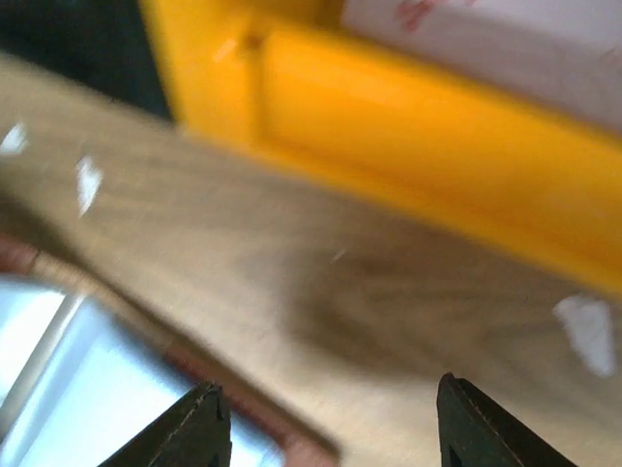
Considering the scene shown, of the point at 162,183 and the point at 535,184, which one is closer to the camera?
the point at 535,184

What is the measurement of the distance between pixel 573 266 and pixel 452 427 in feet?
0.130

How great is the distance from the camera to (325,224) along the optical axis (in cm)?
11.5

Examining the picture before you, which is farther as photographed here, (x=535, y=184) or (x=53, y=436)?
(x=53, y=436)

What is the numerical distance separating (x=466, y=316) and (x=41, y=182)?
121mm

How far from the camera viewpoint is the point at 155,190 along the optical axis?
123 millimetres

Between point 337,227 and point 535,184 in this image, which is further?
point 337,227

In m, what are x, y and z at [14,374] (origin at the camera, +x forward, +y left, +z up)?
(0.127, 0.083, -0.040)

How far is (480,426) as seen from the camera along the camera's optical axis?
0.072 meters

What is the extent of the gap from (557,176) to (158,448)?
71 mm

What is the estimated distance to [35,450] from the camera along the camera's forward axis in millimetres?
129

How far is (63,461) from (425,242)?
0.118m

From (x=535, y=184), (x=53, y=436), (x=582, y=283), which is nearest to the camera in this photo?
(x=535, y=184)

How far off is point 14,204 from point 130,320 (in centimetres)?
4.7

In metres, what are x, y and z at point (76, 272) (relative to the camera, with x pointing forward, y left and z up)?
(0.130, 0.067, -0.011)

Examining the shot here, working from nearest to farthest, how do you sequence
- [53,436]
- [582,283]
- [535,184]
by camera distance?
1. [535,184]
2. [582,283]
3. [53,436]

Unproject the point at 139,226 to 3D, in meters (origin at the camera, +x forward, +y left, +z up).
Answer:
(0.125, 0.047, 0.002)

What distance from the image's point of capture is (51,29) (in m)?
0.080

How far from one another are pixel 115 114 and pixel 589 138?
11.0 cm

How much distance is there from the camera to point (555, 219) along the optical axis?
0.234ft

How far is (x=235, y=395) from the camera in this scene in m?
0.125

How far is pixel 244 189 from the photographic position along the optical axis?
118mm

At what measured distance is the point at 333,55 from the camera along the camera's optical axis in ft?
0.208
